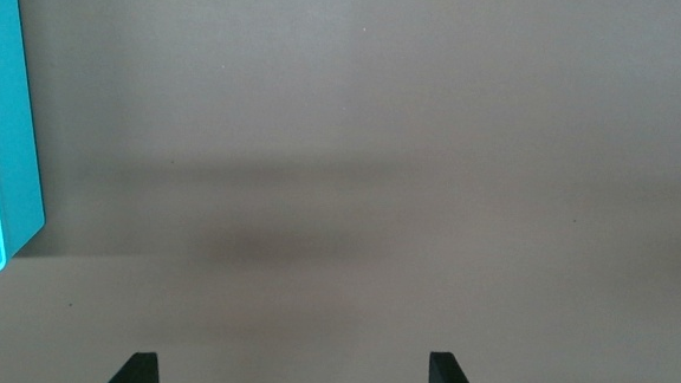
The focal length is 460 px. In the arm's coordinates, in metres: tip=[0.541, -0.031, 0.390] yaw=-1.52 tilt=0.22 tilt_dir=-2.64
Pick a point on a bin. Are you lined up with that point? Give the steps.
Bin: pixel (14, 135)
Going straight down, the gripper lands at: (282, 147)
Gap right in the image ≈ -0.271 m
Gap up in the image ≈ 0.033 m
Image right, in the arm's axes = (cos(yaw), sin(yaw)) = (cos(-1.52), sin(-1.52)) = (0.051, -0.999)
Image up, in the arm's axes = (-sin(yaw), cos(yaw)) = (0.999, 0.051)
Move = gap right × image right + gap up × image up = -0.271 × (0.051, -0.999) + 0.033 × (0.999, 0.051) = (0.019, 0.272) m
New position = tip + move = (0.541, -0.031) + (0.019, 0.272) = (0.560, 0.241) m
Length of the move = √(0.019² + 0.272²) = 0.273 m
Lined up (within 0.02 m)? 0.273 ≥ 0.02, so no
